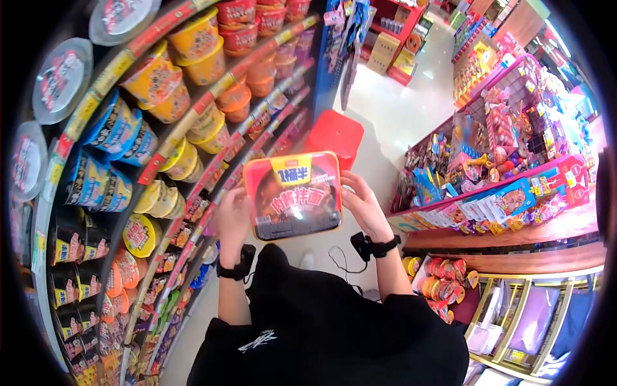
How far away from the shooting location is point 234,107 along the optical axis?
60.7 cm

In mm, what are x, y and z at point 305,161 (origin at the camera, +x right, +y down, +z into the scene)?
(-11, -71, 397)

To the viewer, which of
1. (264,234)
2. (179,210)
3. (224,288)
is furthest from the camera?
(179,210)

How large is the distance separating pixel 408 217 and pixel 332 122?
0.75 m

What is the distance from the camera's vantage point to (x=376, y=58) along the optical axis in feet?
5.42

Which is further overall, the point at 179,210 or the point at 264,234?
the point at 179,210

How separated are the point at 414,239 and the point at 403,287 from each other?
119.7 cm

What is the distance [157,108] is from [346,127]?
3.184 feet

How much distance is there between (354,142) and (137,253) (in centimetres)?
119.8

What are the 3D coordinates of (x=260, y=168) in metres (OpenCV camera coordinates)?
(-0.100, -0.056, 0.376)

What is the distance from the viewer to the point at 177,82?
311 millimetres

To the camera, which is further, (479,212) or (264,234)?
(479,212)

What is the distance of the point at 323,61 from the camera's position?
0.82m

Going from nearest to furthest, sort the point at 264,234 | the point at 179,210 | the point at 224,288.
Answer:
the point at 224,288 → the point at 264,234 → the point at 179,210

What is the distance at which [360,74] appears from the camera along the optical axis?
1.97 meters

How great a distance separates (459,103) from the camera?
69.49 inches

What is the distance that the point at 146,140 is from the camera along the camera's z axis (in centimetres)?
32.5

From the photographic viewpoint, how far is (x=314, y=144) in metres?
1.04

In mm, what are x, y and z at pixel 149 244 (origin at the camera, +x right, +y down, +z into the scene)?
(-526, 155, 468)

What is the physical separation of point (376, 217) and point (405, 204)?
110.5 cm

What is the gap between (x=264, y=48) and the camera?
48.7cm

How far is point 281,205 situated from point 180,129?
0.34 metres
